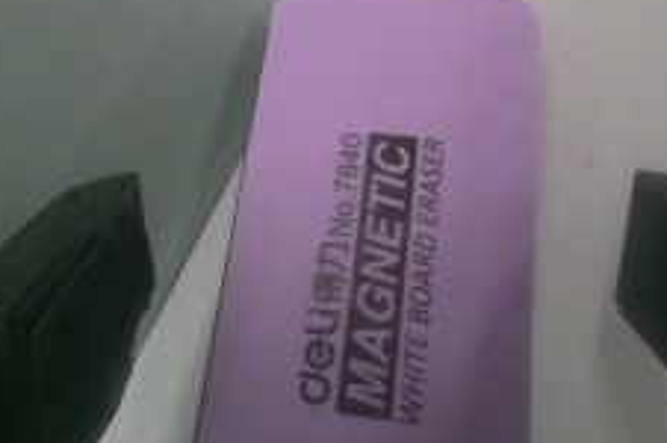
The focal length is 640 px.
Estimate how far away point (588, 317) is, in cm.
12.8
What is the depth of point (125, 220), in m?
0.085
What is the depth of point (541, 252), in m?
0.132
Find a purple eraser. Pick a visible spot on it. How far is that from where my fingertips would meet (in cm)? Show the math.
Where the fingertips would meet: at (376, 211), depth ≈ 11.4 cm
Purple eraser: at (367, 406), depth ≈ 9.9 cm
Forward = object depth - fingertip depth = 9.9 - 11.4 = -1.5 cm
Right of the fingertips ≈ -0.3 cm
Down from the fingertips ≈ 2.9 cm
Distance = √(forward² + right² + down²) = √((-1.5)² + (-0.3)² + 2.9²) = 3.3 cm
